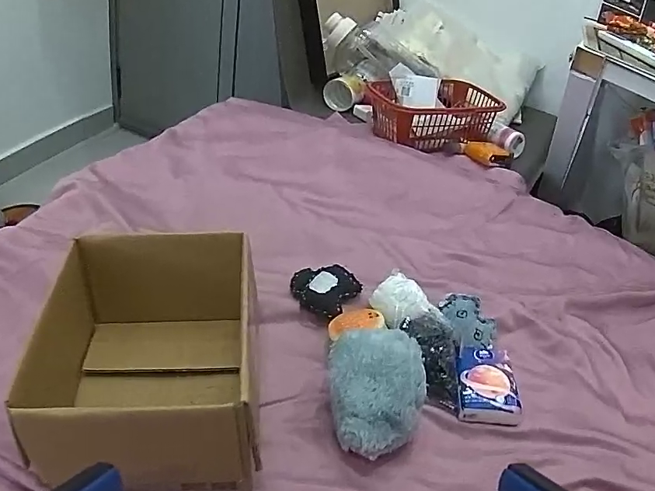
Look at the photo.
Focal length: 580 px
Is the width of the grey plush located at (378, 385) above 0.09 metres?
(a) No
(b) Yes
a
What's the range from the camera to the bedsheet located at (637, 399)?
(a) 0.472 metres
(b) 0.788 metres
(c) 0.283 metres
(d) 1.313 metres
a
Which is farther from the spot the photo was taken from, the red basket located at (468, 111) or the box located at (136, 370)?
(a) the red basket
(b) the box
a
